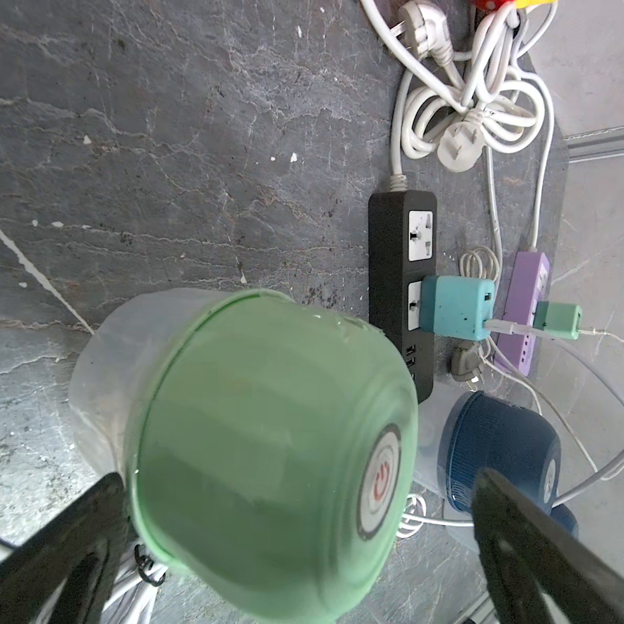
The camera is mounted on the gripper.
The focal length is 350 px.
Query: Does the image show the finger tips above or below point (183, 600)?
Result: Above
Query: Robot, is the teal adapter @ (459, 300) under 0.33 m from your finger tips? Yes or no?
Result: Yes
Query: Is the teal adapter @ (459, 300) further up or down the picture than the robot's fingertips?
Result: Up
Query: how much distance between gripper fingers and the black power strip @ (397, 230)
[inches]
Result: Around 7.7 in
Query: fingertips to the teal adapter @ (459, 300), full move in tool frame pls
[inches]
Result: Right: 4.4 in, down: 1.0 in, forward: 6.2 in
